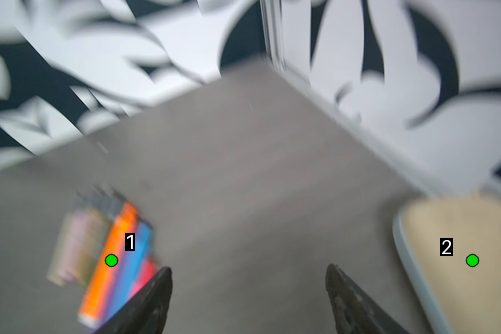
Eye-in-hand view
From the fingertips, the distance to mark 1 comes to 19.0 cm.
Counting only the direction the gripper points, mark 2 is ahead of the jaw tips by 1.6 cm.
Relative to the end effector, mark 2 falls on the right.
